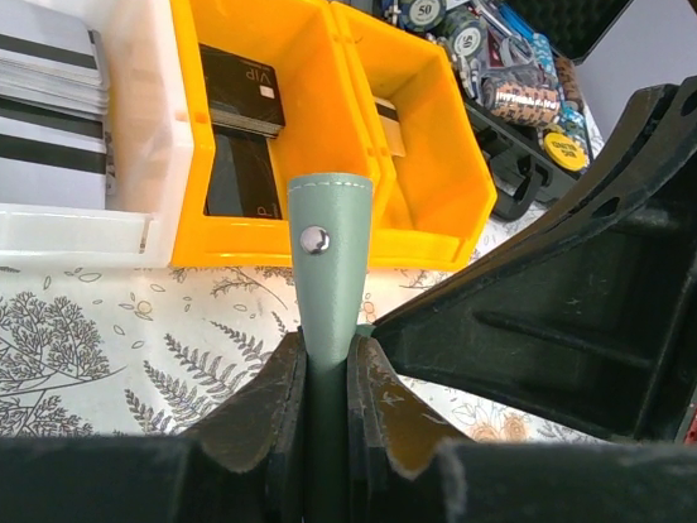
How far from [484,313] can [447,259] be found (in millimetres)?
263

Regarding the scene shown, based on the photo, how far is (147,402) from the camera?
27.5cm

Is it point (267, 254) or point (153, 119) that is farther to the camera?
point (267, 254)

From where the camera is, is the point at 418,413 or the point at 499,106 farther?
the point at 499,106

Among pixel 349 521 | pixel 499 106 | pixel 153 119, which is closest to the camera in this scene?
pixel 349 521

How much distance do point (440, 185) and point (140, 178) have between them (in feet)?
0.800

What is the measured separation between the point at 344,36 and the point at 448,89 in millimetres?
109

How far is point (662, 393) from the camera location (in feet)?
0.483

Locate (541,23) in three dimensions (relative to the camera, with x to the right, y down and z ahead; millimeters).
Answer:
(232, -286, 663)

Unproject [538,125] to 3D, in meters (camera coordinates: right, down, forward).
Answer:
(0.193, -0.138, 0.558)

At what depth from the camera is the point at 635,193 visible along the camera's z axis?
142 millimetres

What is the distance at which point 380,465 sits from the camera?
0.211ft

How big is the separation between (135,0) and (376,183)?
0.555ft

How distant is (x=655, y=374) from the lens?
146 mm

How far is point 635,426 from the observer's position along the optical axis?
0.150 metres

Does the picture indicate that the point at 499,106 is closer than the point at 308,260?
No

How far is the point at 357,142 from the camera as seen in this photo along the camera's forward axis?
0.340m

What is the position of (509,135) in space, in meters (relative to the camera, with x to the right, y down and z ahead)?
(0.154, -0.120, 0.524)

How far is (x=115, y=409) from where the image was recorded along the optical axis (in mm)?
264

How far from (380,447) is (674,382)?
0.109 meters

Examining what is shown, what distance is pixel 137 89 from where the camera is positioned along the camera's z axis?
0.293 m

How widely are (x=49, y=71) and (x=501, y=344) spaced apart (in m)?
0.275

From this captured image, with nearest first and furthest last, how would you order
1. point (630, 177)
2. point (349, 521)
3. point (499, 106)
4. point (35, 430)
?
point (349, 521), point (630, 177), point (35, 430), point (499, 106)
